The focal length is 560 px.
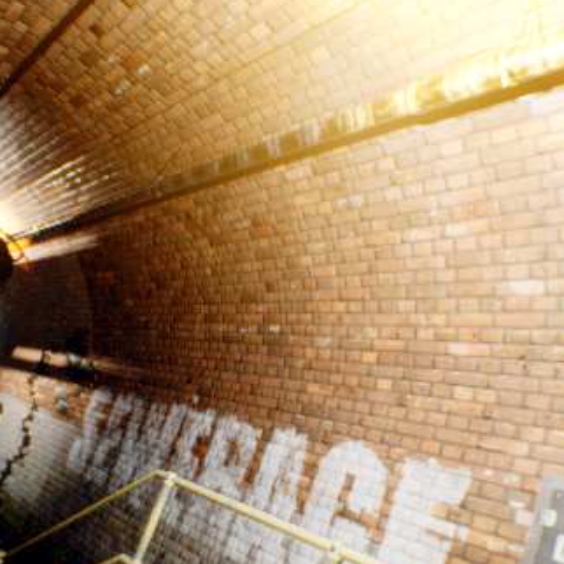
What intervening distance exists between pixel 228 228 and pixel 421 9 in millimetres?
2545

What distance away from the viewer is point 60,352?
28.4 ft

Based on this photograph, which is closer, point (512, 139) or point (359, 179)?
point (512, 139)

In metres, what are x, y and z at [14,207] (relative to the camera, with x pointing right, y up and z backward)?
(-3.77, 0.97, -8.20)

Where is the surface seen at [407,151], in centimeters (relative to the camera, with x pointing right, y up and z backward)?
(76, 75, -363)

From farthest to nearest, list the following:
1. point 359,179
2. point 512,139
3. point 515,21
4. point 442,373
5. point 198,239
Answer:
point 198,239 > point 359,179 > point 442,373 > point 512,139 > point 515,21

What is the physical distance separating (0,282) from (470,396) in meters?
5.76

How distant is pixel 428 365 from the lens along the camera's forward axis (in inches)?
146

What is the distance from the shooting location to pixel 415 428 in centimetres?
364

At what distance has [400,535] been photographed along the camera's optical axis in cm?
335

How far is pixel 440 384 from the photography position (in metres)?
3.60

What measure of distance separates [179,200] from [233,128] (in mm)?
1253

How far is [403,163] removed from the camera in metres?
3.68

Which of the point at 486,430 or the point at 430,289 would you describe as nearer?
the point at 486,430

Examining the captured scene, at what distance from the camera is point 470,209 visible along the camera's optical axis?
3453 mm

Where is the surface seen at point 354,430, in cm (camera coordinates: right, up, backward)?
(53, -110, -399)

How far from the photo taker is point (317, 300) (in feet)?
14.8

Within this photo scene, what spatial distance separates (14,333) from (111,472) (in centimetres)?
554

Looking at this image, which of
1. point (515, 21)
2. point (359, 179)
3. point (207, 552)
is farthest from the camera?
point (207, 552)

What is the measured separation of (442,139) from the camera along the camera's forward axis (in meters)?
3.44

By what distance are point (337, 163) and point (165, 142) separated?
179 centimetres

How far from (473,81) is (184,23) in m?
1.88

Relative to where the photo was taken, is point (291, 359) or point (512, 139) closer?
point (512, 139)
